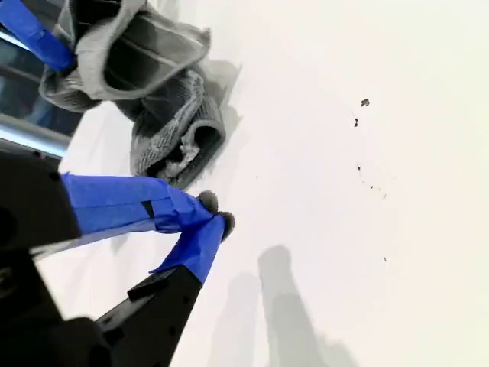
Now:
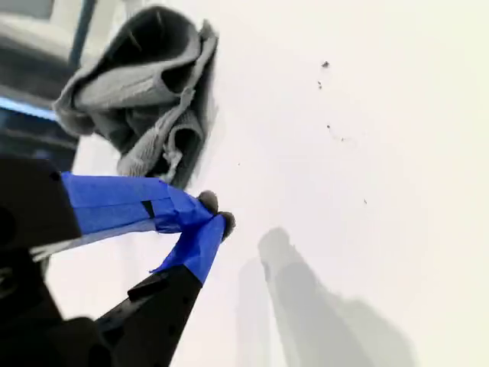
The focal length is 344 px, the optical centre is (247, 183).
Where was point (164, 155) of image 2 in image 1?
[181, 147]
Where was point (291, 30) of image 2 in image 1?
[335, 55]
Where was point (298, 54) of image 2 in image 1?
[337, 83]
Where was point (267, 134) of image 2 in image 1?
[289, 154]
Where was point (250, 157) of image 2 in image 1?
[268, 172]
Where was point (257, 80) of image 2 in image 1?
[289, 96]
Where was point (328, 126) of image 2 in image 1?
[352, 165]
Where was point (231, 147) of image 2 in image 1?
[250, 155]
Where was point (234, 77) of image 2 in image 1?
[266, 85]
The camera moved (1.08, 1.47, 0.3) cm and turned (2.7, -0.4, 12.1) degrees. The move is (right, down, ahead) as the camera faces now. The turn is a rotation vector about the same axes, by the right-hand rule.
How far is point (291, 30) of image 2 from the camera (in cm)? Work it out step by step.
Match in image 1: (335, 55)
Lens distortion: small
Without the rotation = (335, 55) rotated by (-2.7, 0.4, -12.1) degrees = (309, 57)
Disparity in y = 57 - 30 = 27 px
Pixels from centre = 57 - 183 = -126 px
Depth = (focal length × move down - pixels from centre × move ahead) / disparity = (344 × 1.47 - (-126) × 0.3) / 27 = (505.68 - (-37.8)) / 27 = 543.48 / 27 = 20.1 cm
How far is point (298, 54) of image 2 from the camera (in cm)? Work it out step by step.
Match in image 1: (337, 83)
Lens distortion: small
Without the rotation = (337, 83) rotated by (-2.7, 0.4, -12.1) degrees = (317, 84)
Disparity in y = 84 - 54 = 30 px
Pixels from centre = 84 - 183 = -99 px
Depth = (focal length × move down - pixels from centre × move ahead) / disparity = (344 × 1.47 - (-99) × 0.3) / 30 = (505.68 - (-29.7)) / 30 = 535.38 / 30 = 17.8 cm
